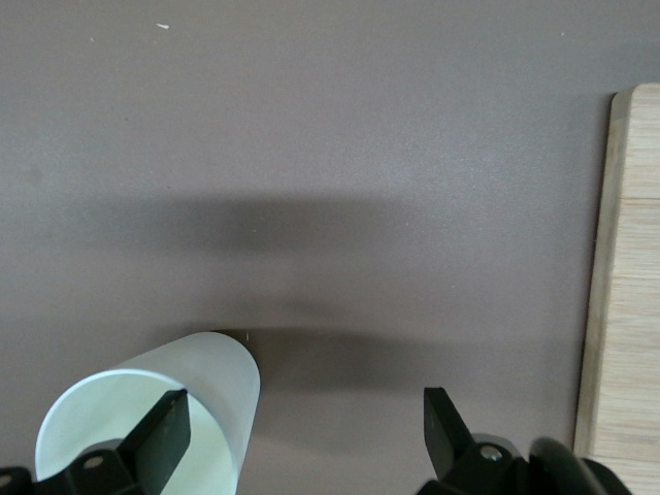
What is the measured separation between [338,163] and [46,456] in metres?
0.175

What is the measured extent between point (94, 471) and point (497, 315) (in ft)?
0.612

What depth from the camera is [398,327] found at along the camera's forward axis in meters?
0.216

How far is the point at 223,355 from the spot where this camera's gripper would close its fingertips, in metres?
0.052

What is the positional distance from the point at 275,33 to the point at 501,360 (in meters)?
0.208

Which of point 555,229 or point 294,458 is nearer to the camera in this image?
point 555,229

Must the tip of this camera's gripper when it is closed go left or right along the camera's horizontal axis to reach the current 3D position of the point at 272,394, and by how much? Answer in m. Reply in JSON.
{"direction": "left", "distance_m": 0.023}

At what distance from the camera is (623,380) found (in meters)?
0.197

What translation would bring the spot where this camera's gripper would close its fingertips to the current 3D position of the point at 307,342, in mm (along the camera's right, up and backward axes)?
(-3, 8, -56)

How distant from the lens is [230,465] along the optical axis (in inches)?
5.90

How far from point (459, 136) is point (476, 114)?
0.014 metres

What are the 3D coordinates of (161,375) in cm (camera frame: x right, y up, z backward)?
(-6.3, -4.7, -14.7)

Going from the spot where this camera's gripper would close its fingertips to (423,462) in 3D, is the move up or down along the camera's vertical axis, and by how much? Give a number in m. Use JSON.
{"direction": "down", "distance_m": 0.061}

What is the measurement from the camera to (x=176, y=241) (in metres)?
0.218

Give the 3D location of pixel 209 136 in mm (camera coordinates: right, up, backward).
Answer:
(-65, 59, -210)

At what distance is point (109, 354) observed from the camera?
228 mm

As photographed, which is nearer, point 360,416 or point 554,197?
point 554,197

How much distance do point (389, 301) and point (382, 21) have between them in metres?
0.143

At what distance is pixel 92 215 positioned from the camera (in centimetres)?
21.9

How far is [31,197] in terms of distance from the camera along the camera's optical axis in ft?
0.722

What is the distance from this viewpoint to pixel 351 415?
223 millimetres

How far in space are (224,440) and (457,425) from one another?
84 millimetres

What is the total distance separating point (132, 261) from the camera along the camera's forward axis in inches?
8.69

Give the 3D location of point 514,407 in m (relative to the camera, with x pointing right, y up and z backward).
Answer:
(0.099, -0.087, -0.216)
